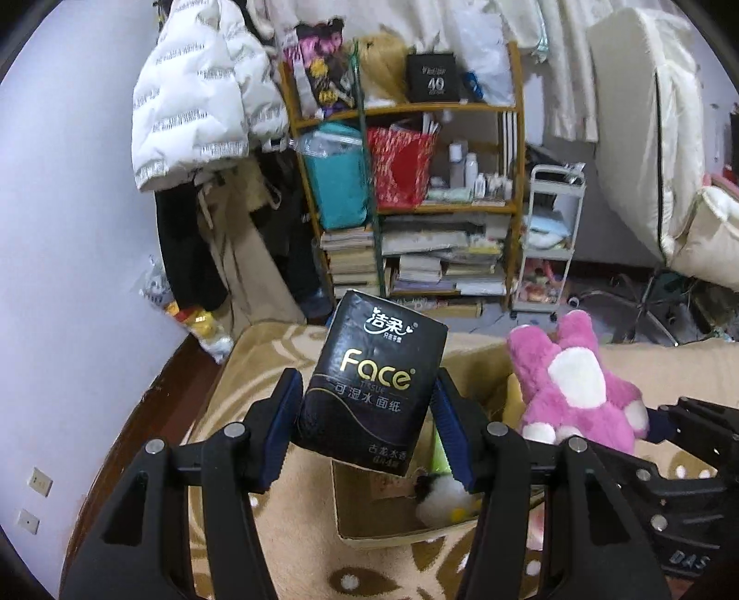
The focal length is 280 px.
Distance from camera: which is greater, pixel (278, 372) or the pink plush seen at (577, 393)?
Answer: pixel (278, 372)
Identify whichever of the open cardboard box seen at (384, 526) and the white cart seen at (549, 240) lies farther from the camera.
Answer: the white cart
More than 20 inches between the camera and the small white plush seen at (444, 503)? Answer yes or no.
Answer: no
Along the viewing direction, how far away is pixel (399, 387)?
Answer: roughly 4.0 inches
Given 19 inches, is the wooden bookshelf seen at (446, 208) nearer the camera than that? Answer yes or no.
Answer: no
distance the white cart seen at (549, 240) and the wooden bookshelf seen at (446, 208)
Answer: roughly 14.5 inches
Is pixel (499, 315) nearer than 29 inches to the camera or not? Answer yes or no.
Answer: no
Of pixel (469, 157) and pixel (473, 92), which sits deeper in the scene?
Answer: pixel (469, 157)
